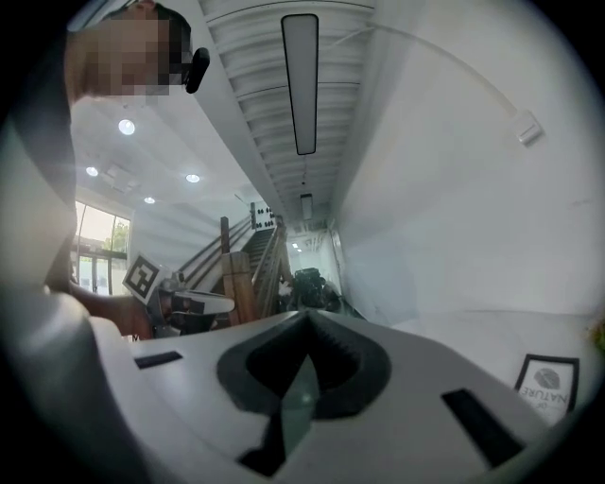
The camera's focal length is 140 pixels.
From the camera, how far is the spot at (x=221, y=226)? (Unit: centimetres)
It's about 326.8 cm away.
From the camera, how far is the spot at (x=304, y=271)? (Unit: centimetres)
It's about 353.5 cm away.
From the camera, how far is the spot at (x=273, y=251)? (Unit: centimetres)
It's about 228.2 cm away.
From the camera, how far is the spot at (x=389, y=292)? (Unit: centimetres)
It's about 129.3 cm away.
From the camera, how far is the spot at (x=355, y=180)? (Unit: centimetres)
It's about 167.8 cm away.
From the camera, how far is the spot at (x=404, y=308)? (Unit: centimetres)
It's about 105.1 cm away.
